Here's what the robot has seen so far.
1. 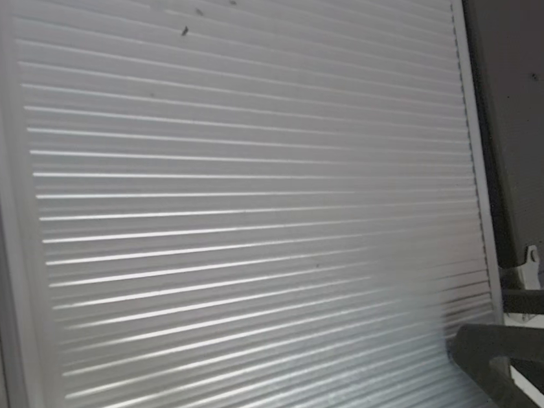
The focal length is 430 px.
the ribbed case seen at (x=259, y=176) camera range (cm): 14
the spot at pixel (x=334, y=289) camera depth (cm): 15
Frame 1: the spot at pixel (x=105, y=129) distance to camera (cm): 11
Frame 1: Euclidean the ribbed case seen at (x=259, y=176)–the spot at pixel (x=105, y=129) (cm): 5
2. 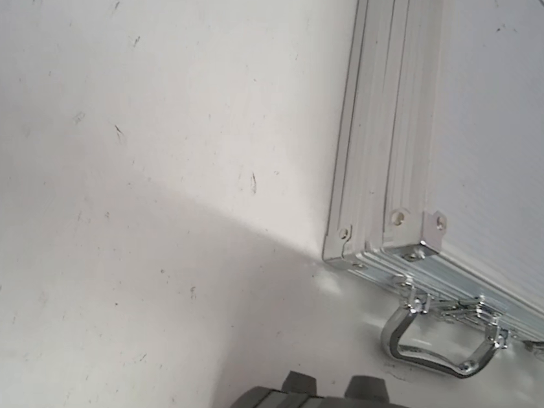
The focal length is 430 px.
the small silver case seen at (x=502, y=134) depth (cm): 29
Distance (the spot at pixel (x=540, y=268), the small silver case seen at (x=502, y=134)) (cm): 8
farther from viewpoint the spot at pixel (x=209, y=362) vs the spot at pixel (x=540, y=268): spot at pixel (x=540, y=268)
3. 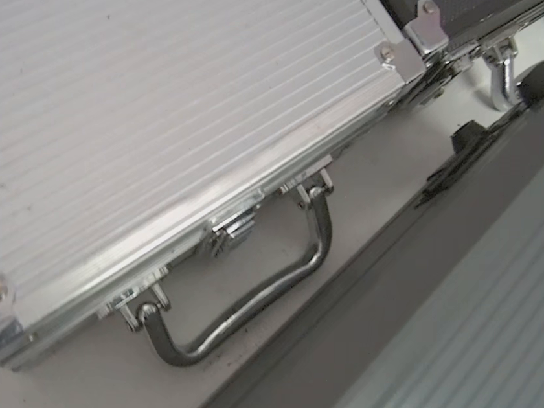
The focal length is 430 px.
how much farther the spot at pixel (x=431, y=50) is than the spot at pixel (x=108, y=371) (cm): 4
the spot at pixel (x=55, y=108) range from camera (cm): 12
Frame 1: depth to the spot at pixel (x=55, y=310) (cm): 9
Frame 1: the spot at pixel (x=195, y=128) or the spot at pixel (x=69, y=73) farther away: spot at pixel (x=195, y=128)
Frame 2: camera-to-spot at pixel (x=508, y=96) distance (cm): 30
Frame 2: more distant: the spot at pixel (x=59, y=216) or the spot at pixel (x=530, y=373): spot at pixel (x=530, y=373)
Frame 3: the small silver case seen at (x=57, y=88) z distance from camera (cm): 13
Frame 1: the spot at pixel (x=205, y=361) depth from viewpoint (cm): 12
